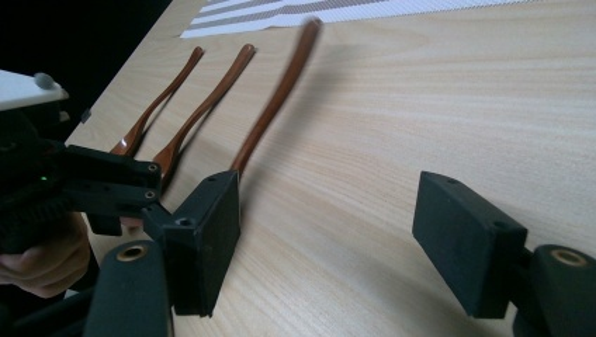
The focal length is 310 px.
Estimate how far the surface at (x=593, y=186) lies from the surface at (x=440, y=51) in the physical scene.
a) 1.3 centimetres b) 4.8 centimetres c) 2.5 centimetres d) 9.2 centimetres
d
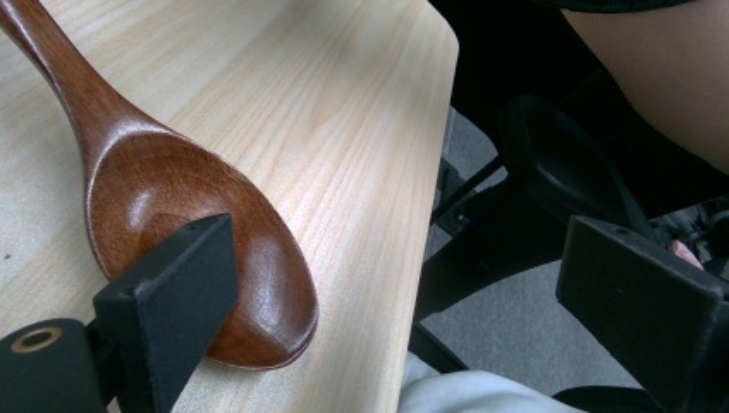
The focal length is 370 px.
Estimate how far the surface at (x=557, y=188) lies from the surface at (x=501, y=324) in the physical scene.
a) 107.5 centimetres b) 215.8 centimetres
a
